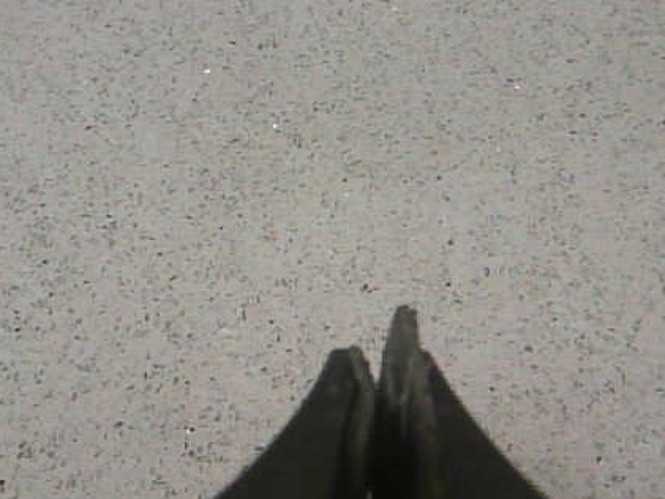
depth reading for pixel [65, 131] (m): 0.366
depth at pixel [613, 13] (m): 0.379
pixel [547, 229] z distance from camera (m): 0.317
measured depth of pixel [634, 33] (m): 0.370
camera depth of pixel [0, 51] (m): 0.396
